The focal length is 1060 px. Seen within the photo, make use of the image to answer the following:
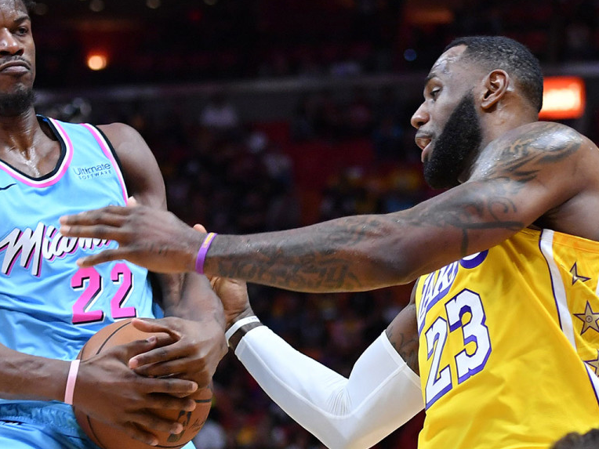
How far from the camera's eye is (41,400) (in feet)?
10.3

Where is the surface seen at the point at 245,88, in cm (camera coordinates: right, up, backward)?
(-96, 240, -1868)

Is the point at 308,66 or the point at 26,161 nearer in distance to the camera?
the point at 26,161

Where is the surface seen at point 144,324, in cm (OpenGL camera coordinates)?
(-45, -29, -309)

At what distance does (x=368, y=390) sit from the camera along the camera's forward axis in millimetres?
3927

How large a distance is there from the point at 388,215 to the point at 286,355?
1.29 m

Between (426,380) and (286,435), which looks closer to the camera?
(426,380)

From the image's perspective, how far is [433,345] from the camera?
11.2 feet

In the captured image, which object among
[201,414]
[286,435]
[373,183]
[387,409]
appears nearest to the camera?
[201,414]

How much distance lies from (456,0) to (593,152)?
2227 cm

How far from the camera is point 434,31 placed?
18.9 metres

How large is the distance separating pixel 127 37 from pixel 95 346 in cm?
2446

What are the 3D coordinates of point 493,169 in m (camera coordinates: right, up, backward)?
(0.58, 0.16, -3.17)

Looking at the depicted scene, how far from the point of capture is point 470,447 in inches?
125

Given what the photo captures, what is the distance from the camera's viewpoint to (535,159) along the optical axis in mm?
3165

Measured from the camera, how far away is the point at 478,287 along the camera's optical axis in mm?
3317

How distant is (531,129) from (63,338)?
1.63 meters

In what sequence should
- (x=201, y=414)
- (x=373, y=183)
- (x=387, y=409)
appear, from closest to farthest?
1. (x=201, y=414)
2. (x=387, y=409)
3. (x=373, y=183)

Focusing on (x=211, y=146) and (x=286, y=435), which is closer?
(x=286, y=435)

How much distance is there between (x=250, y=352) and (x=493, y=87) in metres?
1.45

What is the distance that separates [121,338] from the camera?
124 inches

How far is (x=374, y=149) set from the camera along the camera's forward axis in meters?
17.0

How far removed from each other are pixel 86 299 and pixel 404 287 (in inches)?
445
